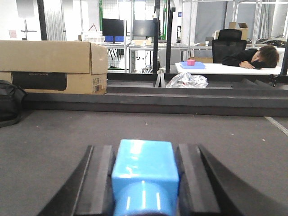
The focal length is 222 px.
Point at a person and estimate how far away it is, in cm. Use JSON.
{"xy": [252, 57], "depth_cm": 226.7}
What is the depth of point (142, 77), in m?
1.774
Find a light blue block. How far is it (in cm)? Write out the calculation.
Location: (144, 166)
Endpoints: (112, 177), (179, 177)
Span in the image = 179 − 112 = 67 px
Actual span ≈ 2.6 cm
Depth = focal length × actual span ÷ span in the image = 222 × 2.6 ÷ 67 = 8.6 cm
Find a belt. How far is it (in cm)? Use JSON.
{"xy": [54, 135], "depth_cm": 74.7}
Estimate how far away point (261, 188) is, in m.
0.508
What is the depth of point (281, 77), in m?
1.712
